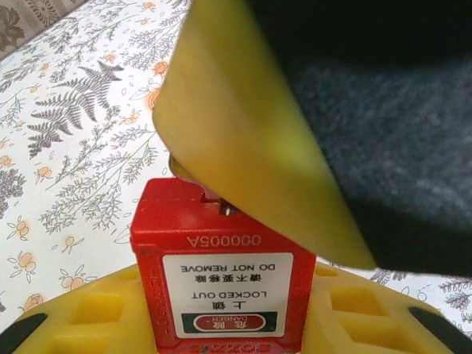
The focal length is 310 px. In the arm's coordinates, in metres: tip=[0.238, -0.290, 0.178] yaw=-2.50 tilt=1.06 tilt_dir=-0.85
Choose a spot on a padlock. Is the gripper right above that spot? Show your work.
Padlock: pixel (222, 247)
Where the gripper would land: (226, 277)
Error right in the picture ≈ 0.004 m
Error up in the picture ≈ -0.003 m
Picture right, in the arm's axes = (cos(yaw), sin(yaw)) = (cos(-2.50), sin(-2.50)) = (-0.801, -0.598)
Picture up, in the arm's axes = (-sin(yaw), cos(yaw)) = (0.598, -0.801)
Move = error right · picture right + error up · picture up = 0.004 · (-0.801, -0.598) + (-0.003) · (0.598, -0.801) = (-0.005, 0.000) m
Goal = tip + move = (0.238, -0.290) + (-0.005, 0.000) = (0.233, -0.290) m
Length of the move = √((-0.005)² + 0.000²) = 0.005 m
Lined up (within 0.02 m)? 0.005 < 0.02, so yes
